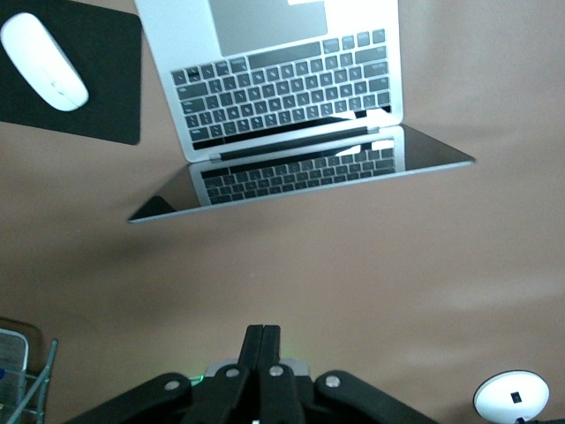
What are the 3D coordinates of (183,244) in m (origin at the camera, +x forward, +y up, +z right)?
(0.541, -0.045, -0.161)

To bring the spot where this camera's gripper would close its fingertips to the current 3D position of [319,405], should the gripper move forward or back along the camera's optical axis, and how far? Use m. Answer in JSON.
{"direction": "back", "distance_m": 0.057}

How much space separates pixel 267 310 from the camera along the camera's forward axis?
1.951 feet

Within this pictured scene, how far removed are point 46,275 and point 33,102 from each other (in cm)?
28.2

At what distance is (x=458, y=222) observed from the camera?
0.525 metres

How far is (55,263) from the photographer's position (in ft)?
1.823

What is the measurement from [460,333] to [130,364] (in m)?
0.619

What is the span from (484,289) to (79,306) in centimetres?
69.7

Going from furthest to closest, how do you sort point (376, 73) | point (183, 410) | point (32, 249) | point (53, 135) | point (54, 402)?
point (54, 402)
point (32, 249)
point (53, 135)
point (376, 73)
point (183, 410)

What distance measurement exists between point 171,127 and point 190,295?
281 mm

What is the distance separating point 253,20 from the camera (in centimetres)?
40.9

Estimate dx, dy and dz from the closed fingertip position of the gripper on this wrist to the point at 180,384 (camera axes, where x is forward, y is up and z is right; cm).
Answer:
(-5.5, 0.8, -2.3)

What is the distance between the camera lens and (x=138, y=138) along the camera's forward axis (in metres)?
0.472

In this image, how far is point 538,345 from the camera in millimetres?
629

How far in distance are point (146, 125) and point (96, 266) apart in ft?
0.838

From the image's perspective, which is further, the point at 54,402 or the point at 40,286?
the point at 54,402

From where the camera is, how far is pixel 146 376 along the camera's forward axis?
662 millimetres

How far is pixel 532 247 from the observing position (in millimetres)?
543

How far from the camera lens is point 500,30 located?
41.7 centimetres

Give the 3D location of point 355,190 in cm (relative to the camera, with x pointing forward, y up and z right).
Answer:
(50.4, 3.7, 10.3)

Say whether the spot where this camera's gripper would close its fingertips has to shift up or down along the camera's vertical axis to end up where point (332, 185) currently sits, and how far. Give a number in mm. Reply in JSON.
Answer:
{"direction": "up", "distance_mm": 88}

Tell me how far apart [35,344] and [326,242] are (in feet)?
1.861

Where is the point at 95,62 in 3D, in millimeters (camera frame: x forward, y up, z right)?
(431, 195, -241)

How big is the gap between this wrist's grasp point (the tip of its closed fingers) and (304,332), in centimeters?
47.6

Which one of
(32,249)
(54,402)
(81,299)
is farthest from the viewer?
(54,402)

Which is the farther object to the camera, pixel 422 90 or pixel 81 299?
pixel 81 299

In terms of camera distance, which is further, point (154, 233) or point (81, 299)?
point (81, 299)
